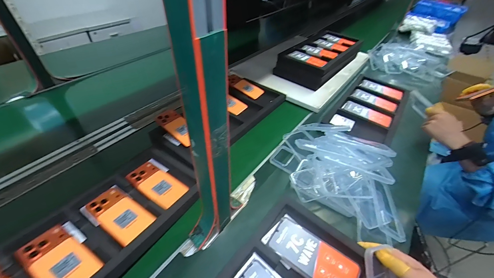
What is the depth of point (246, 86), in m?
0.921
